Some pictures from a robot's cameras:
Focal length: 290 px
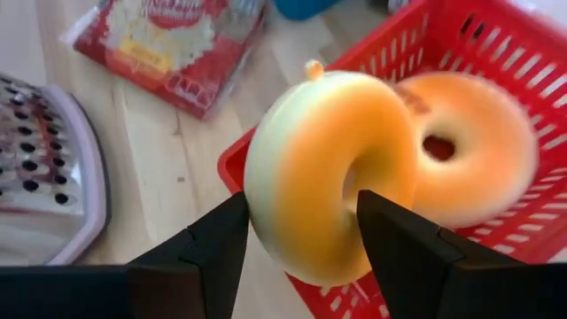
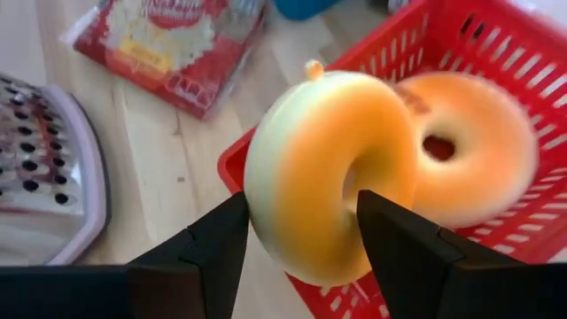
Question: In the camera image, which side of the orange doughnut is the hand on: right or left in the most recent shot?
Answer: Left

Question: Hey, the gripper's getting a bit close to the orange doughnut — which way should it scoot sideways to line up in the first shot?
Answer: Right

